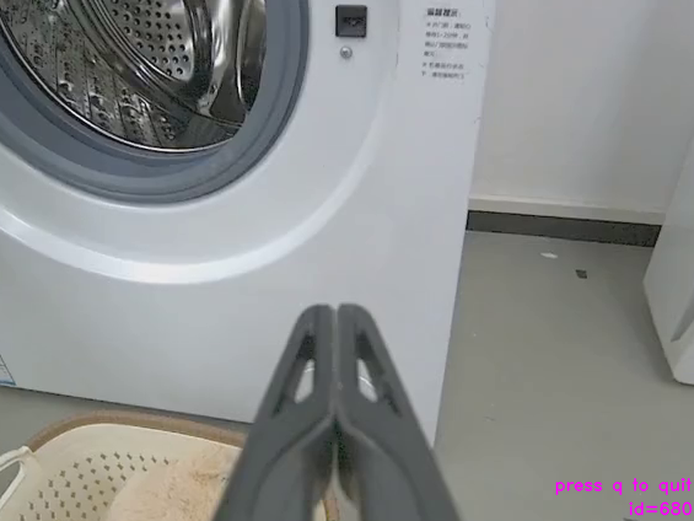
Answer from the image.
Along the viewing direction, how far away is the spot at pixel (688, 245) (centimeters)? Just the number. 75.3
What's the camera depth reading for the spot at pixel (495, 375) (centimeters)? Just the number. 79.5
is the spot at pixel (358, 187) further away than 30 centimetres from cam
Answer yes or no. yes
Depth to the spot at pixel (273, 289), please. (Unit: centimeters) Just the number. 56.2
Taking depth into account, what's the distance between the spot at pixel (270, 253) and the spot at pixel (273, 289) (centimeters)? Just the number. 3.8
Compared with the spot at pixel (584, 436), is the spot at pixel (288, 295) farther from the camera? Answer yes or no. no
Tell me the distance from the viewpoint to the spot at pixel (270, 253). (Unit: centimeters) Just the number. 54.4
